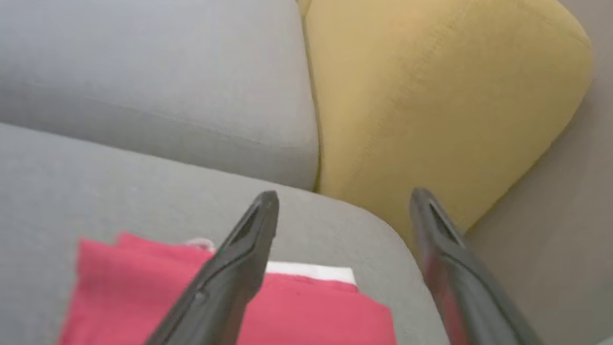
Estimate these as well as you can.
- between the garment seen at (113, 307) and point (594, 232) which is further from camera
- point (594, 232)
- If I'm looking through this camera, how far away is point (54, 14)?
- 0.531 m
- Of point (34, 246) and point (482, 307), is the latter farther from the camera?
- no
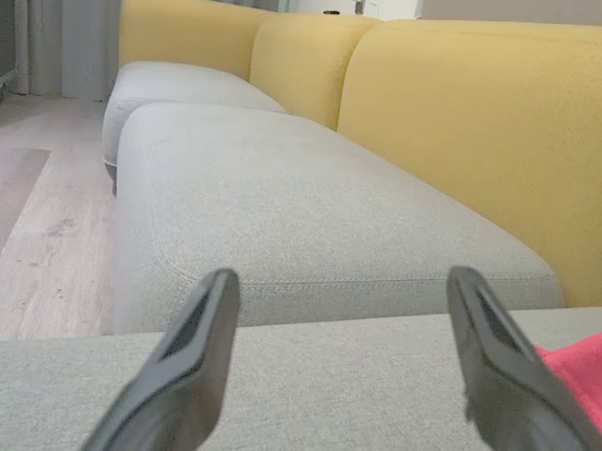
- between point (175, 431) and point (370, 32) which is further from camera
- point (370, 32)
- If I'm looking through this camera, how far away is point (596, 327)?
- 0.469 m
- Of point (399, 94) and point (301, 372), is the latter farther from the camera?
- no
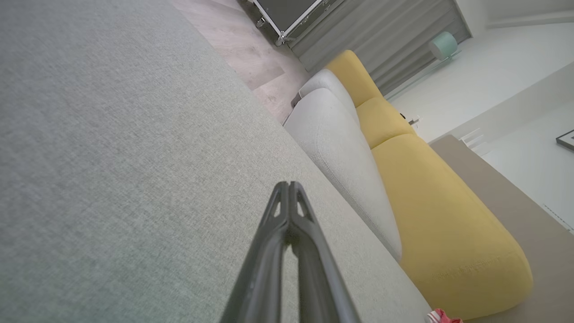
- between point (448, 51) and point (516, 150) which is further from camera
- point (448, 51)
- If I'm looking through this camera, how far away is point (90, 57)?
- 0.155 m
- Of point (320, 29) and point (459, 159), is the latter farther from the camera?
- no
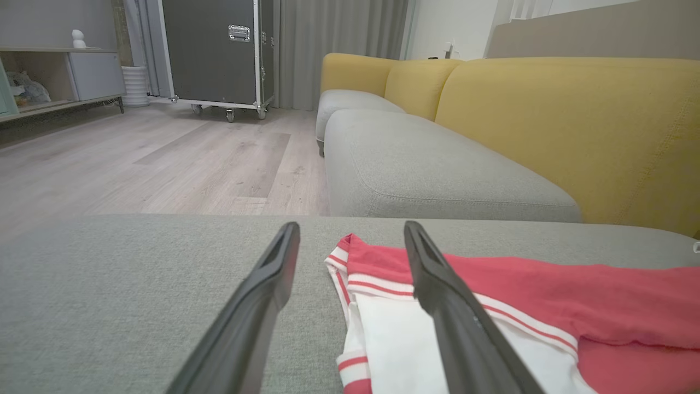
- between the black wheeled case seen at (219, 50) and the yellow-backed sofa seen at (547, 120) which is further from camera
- the black wheeled case
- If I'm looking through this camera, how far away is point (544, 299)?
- 0.198 m
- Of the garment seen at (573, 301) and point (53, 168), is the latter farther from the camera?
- yes
